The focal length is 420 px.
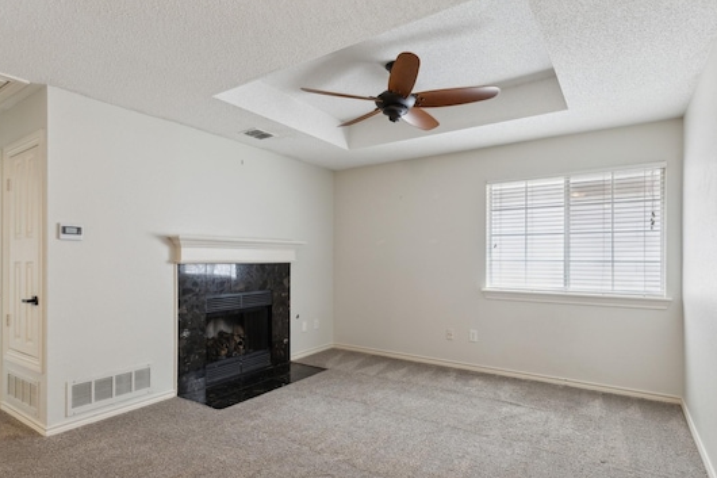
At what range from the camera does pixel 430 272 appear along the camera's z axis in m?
4.98

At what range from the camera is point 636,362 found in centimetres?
386

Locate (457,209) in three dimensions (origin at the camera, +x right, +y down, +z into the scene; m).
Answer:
(1.11, -0.33, 4.83)

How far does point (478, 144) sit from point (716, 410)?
2.93 meters

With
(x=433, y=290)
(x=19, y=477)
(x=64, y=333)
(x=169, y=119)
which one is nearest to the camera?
(x=19, y=477)

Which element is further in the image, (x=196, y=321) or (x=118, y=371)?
(x=196, y=321)

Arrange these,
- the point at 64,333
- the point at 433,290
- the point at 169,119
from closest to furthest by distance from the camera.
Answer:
the point at 64,333, the point at 169,119, the point at 433,290

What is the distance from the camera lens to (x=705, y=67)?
273 cm

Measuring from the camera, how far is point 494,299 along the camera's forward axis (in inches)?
180

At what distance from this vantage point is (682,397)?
367 centimetres

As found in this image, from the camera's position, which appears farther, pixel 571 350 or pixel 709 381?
pixel 571 350

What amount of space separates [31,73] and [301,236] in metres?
3.11

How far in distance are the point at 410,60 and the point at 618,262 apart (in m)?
2.90

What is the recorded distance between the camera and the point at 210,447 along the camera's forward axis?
2.66 metres

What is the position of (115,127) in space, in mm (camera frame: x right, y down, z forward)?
(-1963, -894, 3298)

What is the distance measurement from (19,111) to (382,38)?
2.85 m

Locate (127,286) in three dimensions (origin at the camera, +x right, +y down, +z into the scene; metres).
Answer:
(-1.91, 0.39, 3.33)

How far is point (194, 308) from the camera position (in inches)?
152

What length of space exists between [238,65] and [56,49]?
1049 millimetres

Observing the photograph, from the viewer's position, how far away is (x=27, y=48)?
7.77 ft

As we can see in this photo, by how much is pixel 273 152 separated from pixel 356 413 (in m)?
2.99

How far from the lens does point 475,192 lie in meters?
4.73
